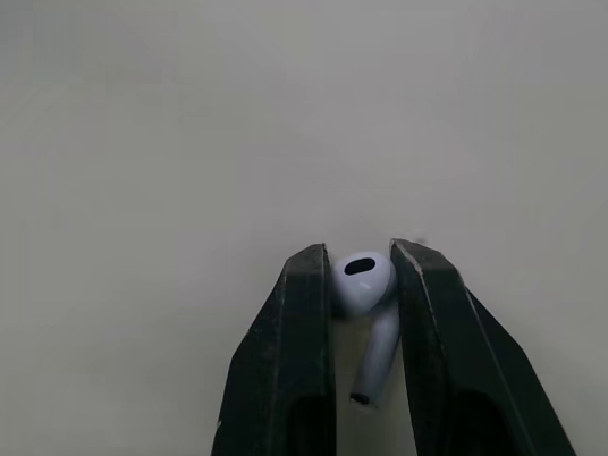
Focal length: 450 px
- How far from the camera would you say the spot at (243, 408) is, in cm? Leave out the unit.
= 6.1
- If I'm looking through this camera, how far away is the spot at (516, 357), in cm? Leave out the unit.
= 6.4
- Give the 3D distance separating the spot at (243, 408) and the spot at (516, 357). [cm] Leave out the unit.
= 4.0
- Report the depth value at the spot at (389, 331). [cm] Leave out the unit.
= 8.8
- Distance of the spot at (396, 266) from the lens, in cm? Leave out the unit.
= 8.9
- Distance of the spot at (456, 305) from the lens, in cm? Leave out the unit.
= 6.9
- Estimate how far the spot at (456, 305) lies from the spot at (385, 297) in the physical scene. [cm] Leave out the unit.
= 2.0
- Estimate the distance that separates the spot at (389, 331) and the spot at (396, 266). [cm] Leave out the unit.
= 1.3
